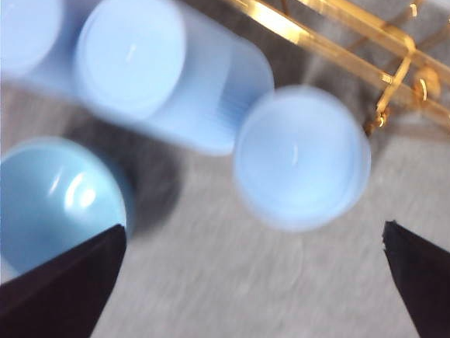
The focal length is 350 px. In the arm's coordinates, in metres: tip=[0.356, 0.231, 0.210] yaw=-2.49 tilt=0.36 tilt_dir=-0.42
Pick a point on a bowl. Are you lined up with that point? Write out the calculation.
Bowl: pixel (54, 199)
Spot straight below the gripper: (267, 216)
Error right in the picture ≈ -0.206 m
Error up in the picture ≈ -0.026 m (measured parallel to the ground, though from here the point appears above the landing spot)
Picture right, in the arm's axes = (cos(yaw), sin(yaw)) = (cos(-2.49), sin(-2.49)) = (-0.795, -0.606)
Picture up, in the arm's axes = (-sin(yaw), cos(yaw)) = (0.606, -0.795)
Move = error right · picture right + error up · picture up = -0.206 · (-0.795, -0.606) + (-0.026) · (0.606, -0.795) = (0.148, 0.146) m
Target = tip + move = (0.356, 0.231) + (0.148, 0.146) = (0.504, 0.377) m
Length of the move = √(0.148² + 0.146²) = 0.208 m
Lined up (within 0.02 m)? 0.208 ≥ 0.02, so no
